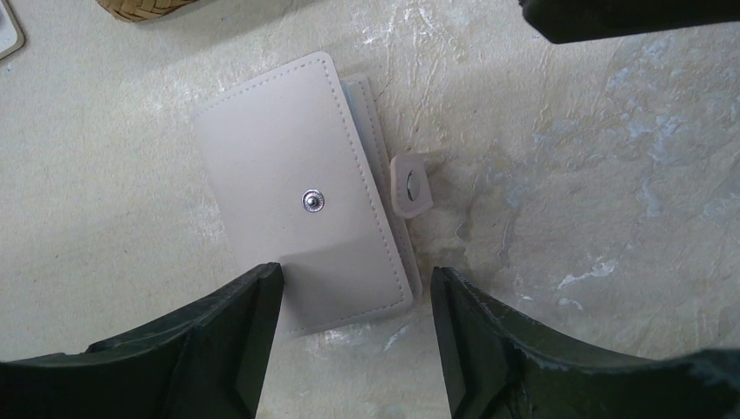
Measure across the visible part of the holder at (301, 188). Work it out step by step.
Actual size ≈ 10.5 cm
Opposite edges: (268, 72), (373, 319)
Size in the image = √((373 - 268)² + (319 - 72)²) = 268 px
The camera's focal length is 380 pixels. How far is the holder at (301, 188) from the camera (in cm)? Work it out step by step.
Distance = focal length · actual size / size in the image = 380 · 10.5 / 268 = 14.9 cm
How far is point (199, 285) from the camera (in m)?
0.188
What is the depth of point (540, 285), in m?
0.167
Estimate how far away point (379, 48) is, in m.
0.164
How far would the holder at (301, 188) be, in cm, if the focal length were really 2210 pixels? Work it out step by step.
Distance = focal length · actual size / size in the image = 2210 · 10.5 / 268 = 86.6 cm
